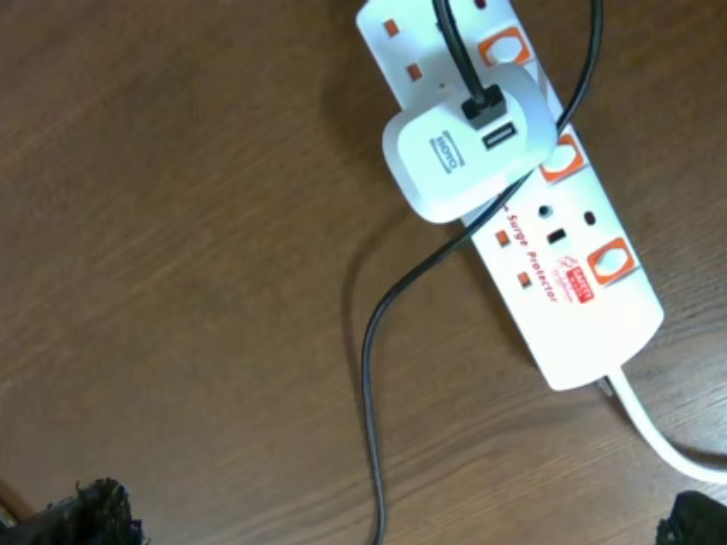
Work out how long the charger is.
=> 6.7 centimetres
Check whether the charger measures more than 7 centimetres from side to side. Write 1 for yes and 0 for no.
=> 0
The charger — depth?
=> 22.7 centimetres
